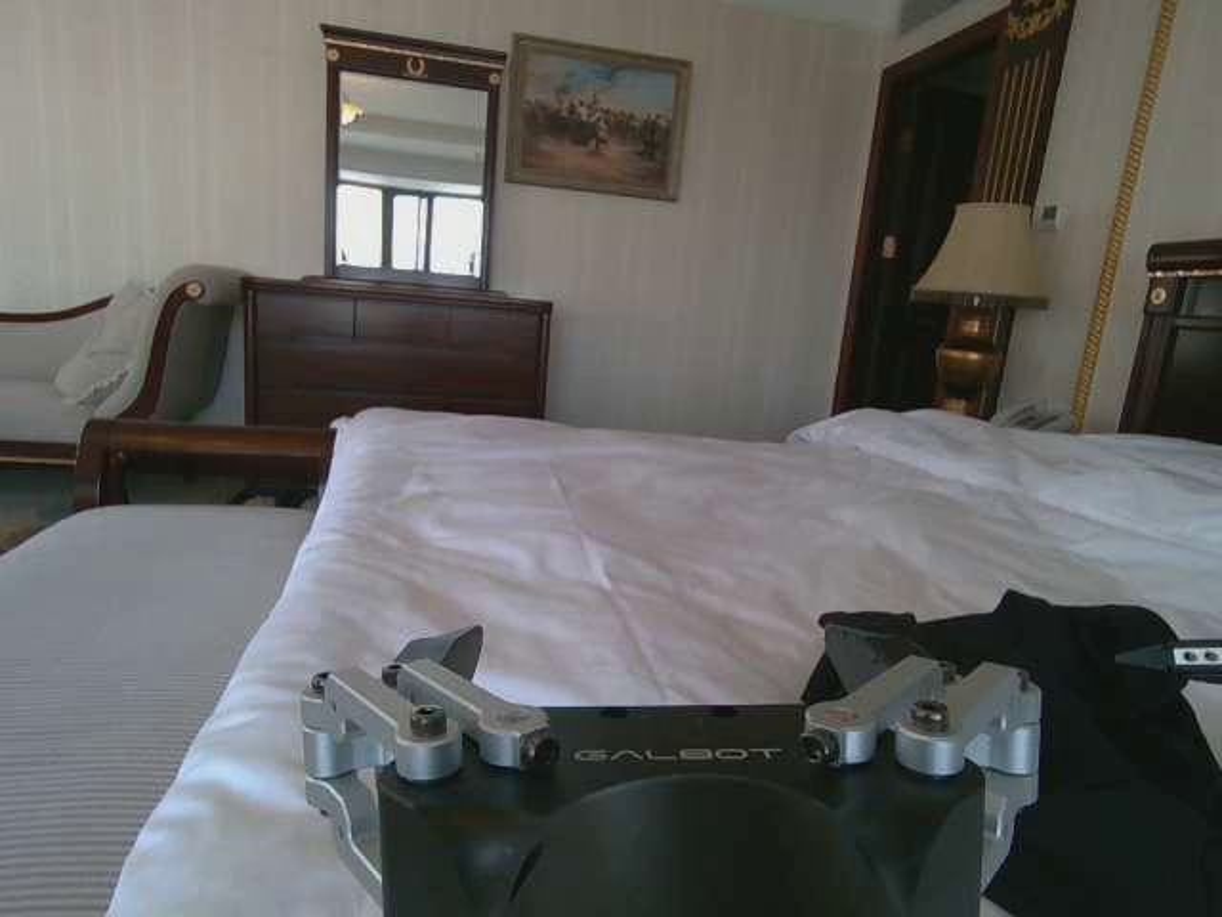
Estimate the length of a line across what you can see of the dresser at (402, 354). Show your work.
True size ≈ 111.2 cm
Edges: (247, 351), (547, 358)
Apparent size = √((547 − 247)² + (358 − 351)²) = 300 px
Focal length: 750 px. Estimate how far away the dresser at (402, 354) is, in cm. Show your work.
Depth = focal length × true size / apparent size = 750 × 111.2 / 300 = 278.0 cm
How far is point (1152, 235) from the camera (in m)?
2.13
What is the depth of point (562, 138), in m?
3.27
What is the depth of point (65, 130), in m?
2.87
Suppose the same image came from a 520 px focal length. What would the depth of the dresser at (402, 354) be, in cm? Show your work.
Depth = focal length × true size / apparent size = 520 × 111.2 / 300 = 192.7 cm
